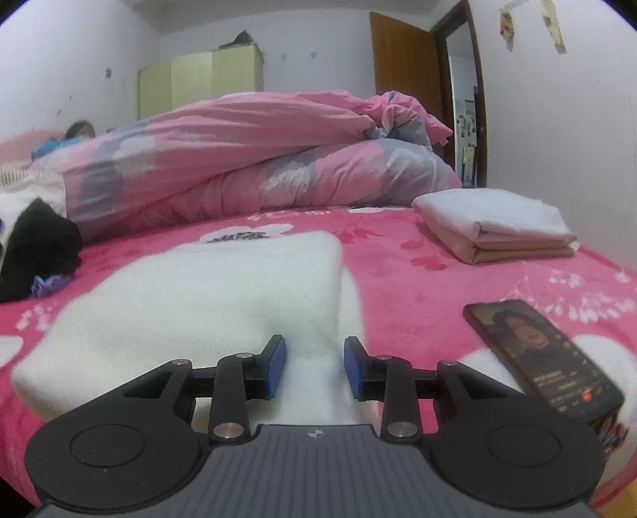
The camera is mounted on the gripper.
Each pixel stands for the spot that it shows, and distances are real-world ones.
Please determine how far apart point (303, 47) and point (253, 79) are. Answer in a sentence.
From point (303, 47) to point (253, 79) it is 0.70 meters.

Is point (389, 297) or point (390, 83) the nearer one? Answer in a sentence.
Between point (390, 83) and point (389, 297), the nearer to the camera turns out to be point (389, 297).

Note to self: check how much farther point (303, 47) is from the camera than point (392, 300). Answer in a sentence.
Point (303, 47) is farther from the camera than point (392, 300) by 1.84 meters.

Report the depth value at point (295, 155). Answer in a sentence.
From where the picture was taken, point (295, 155) is about 0.76 meters away.

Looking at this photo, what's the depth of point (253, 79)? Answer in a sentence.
In this image, the depth of point (253, 79) is roughly 1.90 meters.

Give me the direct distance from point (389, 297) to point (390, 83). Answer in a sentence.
distance from point (389, 297) to point (390, 83) is roughly 2.32 meters

